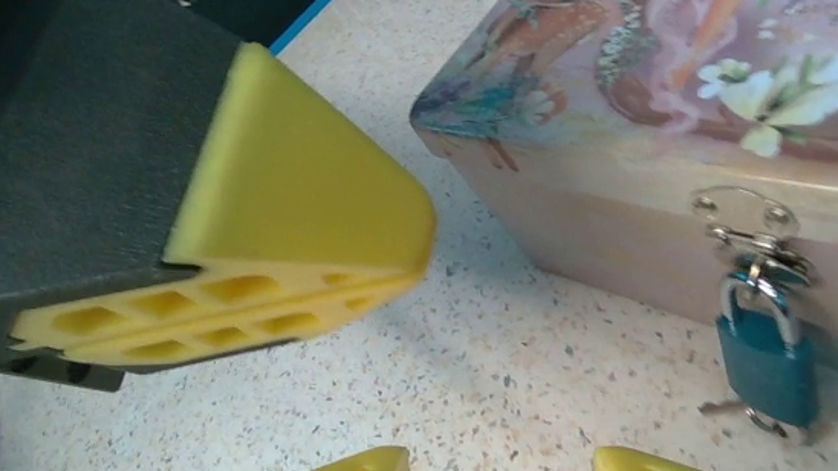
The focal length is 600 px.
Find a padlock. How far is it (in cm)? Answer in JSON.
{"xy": [766, 350], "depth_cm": 14.2}
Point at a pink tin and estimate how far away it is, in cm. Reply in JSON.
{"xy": [753, 42], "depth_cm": 14.1}
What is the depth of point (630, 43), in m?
0.167
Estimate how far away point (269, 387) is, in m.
0.301
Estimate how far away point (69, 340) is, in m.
0.092
